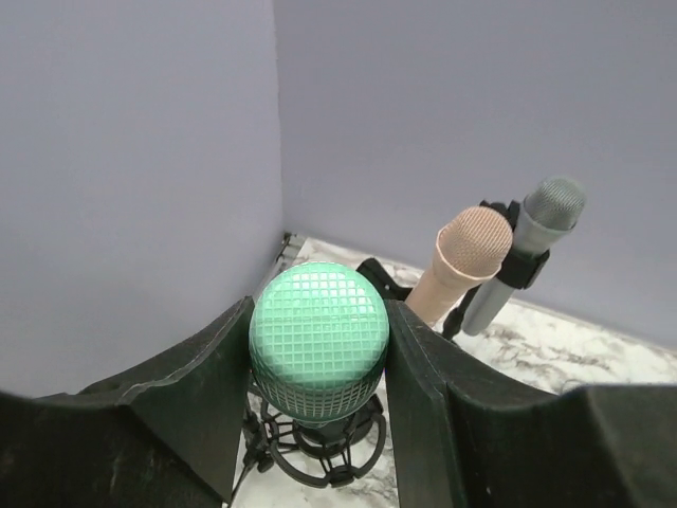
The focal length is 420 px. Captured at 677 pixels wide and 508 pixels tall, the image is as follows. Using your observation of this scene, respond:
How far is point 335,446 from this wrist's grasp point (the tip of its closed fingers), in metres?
0.210

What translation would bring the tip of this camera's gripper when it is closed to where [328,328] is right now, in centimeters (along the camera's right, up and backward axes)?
(0.3, 0.0, 3.6)

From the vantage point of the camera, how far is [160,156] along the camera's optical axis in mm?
404

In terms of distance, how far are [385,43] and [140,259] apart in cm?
39.8

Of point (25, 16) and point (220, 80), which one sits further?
point (220, 80)

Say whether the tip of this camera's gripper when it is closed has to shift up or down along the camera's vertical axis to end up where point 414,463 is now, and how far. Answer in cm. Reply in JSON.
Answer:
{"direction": "down", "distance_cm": 2.5}

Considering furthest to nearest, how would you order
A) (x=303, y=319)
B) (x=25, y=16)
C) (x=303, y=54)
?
(x=303, y=54), (x=25, y=16), (x=303, y=319)

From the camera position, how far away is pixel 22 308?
0.989ft

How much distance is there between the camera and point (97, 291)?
37.1 centimetres

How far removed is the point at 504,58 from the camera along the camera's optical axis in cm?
49.7

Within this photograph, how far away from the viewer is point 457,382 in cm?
7.6

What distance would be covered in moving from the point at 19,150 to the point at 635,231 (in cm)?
71.9

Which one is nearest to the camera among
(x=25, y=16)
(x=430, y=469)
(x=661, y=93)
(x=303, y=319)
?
(x=430, y=469)

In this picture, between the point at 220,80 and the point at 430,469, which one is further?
the point at 220,80

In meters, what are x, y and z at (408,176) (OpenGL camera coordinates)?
(0.109, 0.133, -0.667)

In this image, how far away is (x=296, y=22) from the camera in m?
0.548

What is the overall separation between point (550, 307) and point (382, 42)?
547 mm

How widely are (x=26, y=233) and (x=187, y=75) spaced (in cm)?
21.6

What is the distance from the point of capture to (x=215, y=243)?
0.568 m

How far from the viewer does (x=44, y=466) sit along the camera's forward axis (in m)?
0.044

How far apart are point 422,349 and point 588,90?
0.531 meters

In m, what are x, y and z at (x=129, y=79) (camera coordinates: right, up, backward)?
(-0.175, 0.148, -0.339)

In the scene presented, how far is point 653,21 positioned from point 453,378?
1.750 ft

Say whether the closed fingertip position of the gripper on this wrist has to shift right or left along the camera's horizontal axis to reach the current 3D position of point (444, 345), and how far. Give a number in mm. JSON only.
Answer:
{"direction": "right", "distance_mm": 31}

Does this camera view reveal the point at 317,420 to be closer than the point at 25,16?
Yes

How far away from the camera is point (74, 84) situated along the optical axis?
0.952 feet

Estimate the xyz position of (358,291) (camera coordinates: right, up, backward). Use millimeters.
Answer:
(5, -9, -121)
